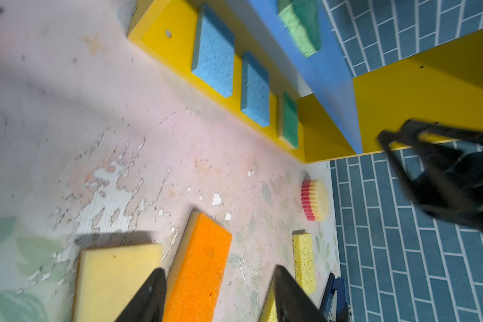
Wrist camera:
Q: If the small green sponge @ (288, 121) should be pushed toward the orange sponge @ (200, 260), do the fingers go on its right or left side in the camera image?
A: Right
Q: Viewed upside down, would the small green sponge @ (288, 121) look higher in the photo than the light blue sponge @ (212, 62)?
A: Yes
Q: To help a person at the camera spot the pale yellow sponge @ (302, 239), should I tell them it's left or right of the light blue sponge @ (212, 62)?
A: Right
Q: If you had to nudge the pale yellow sponge @ (302, 239) out of the gripper's reach, which direction, right or left, in the camera frame would you nudge it?
A: Right
Q: In Hebrew reading order, which of the small green sponge @ (288, 121) or the light blue sponge @ (212, 62) would be read first?
A: The small green sponge
